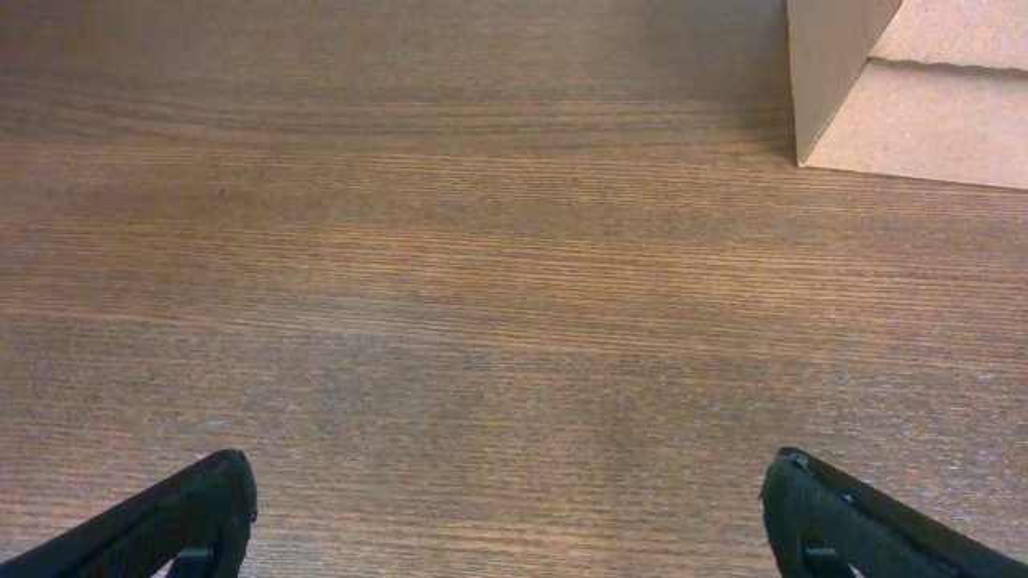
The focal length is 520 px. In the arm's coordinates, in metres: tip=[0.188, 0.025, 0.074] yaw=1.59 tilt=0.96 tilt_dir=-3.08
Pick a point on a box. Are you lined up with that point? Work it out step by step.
Box: pixel (908, 65)
Going straight down, the gripper lands at: (528, 518)
Error right in the image ≈ 0.134 m
Error up in the image ≈ 0.139 m
Image right, in the arm's axes = (cos(yaw), sin(yaw)) = (cos(1.59), sin(1.59)) = (-0.019, 1.000)
Image up, in the arm's axes = (-sin(yaw), cos(yaw)) = (-1.000, -0.019)
Move = error right · image right + error up · image up = 0.134 · (-0.019, 1.000) + 0.139 · (-1.000, -0.019) = (-0.142, 0.131) m
New position = tip + move = (0.188, 0.025) + (-0.142, 0.131) = (0.046, 0.156) m
Length of the move = √((-0.142)² + 0.131²) = 0.193 m
Lined up (within 0.02 m)? 0.193 ≥ 0.02, so no
